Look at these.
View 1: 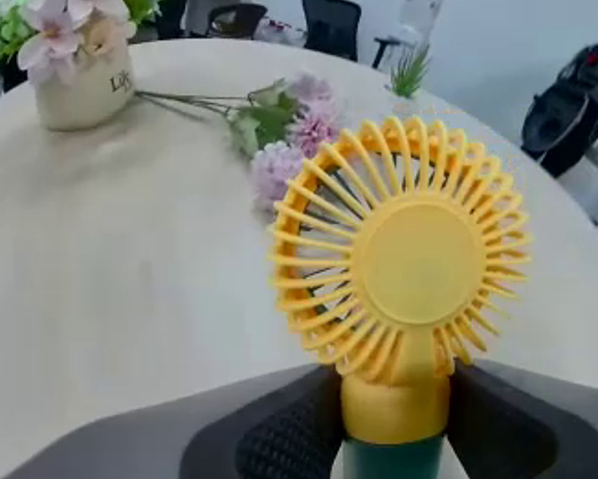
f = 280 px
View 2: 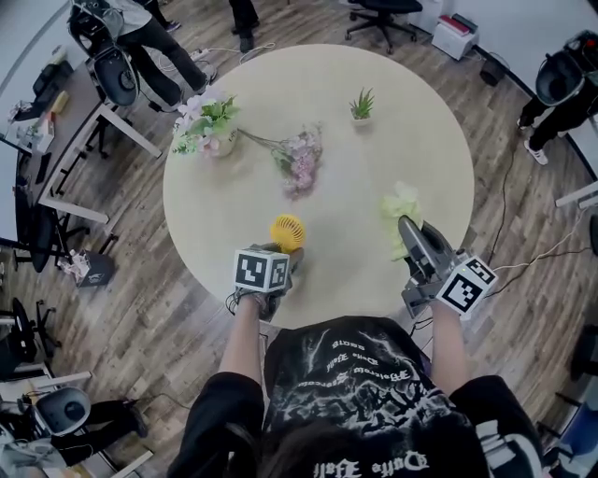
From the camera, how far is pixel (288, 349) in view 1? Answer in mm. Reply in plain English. Estimated at 166 millimetres.
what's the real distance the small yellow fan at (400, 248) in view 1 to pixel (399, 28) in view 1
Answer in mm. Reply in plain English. Close to 2721 millimetres.
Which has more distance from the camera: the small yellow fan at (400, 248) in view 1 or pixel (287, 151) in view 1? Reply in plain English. Pixel (287, 151) in view 1, I'd say.
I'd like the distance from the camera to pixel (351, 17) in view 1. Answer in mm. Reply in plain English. Roughly 1917 millimetres.
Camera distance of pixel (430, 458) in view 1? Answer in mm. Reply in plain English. 60 millimetres, roughly.
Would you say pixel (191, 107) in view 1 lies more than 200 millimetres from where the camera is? yes
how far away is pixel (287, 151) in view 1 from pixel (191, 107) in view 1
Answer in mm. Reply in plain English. Around 216 millimetres.
